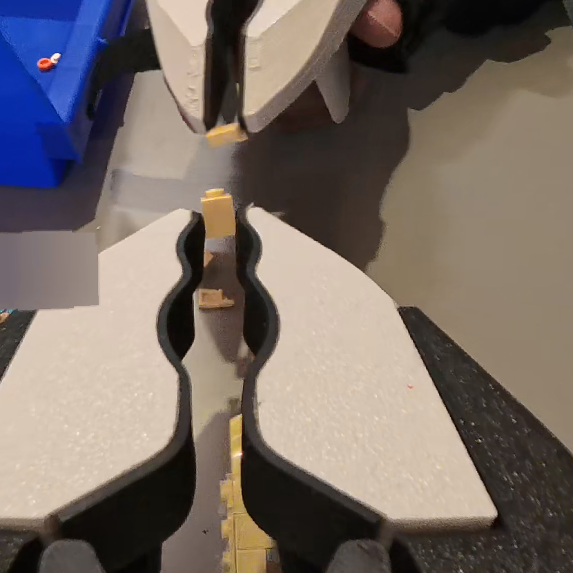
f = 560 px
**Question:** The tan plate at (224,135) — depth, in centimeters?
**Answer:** 14 centimetres

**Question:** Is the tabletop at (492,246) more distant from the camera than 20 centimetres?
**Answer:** Yes

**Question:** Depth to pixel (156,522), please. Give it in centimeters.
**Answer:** 7 centimetres

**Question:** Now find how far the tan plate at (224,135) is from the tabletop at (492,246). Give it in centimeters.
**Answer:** 17 centimetres

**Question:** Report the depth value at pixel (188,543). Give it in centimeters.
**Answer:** 19 centimetres

